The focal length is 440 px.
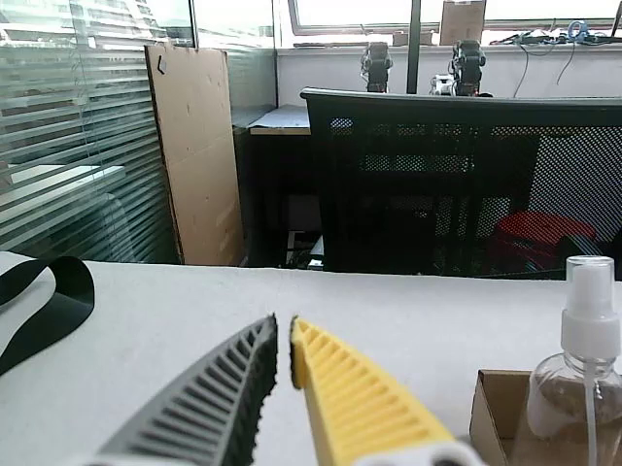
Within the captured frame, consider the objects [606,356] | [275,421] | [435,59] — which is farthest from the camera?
[435,59]

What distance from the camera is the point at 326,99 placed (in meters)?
0.612

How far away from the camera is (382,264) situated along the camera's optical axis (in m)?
0.721

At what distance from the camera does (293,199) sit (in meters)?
1.630

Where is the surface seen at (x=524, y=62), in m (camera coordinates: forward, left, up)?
(1.748, -0.873, 0.664)

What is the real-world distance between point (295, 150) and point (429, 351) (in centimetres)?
124.8

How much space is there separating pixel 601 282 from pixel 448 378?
0.629 ft

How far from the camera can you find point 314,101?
2.017ft

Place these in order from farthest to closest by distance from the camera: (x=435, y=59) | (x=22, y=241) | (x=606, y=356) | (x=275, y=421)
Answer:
(x=435, y=59), (x=22, y=241), (x=275, y=421), (x=606, y=356)

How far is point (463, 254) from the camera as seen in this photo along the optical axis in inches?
27.49

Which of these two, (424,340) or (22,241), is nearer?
(424,340)

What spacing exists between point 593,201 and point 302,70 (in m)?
1.418

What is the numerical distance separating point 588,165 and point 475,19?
1169 millimetres

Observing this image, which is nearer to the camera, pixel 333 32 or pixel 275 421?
pixel 275 421

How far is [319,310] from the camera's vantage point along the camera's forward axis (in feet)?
1.336

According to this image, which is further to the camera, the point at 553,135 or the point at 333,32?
the point at 333,32

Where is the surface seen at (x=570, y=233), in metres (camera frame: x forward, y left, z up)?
(0.666, -0.403, -0.005)

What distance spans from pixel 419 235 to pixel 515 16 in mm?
1517

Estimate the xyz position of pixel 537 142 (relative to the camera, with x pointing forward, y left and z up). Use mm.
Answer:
(614, -325, 122)

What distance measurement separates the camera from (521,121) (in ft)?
1.942

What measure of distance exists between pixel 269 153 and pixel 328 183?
916 mm

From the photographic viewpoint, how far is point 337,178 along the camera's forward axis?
2.173 feet

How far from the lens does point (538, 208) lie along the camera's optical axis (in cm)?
65.4
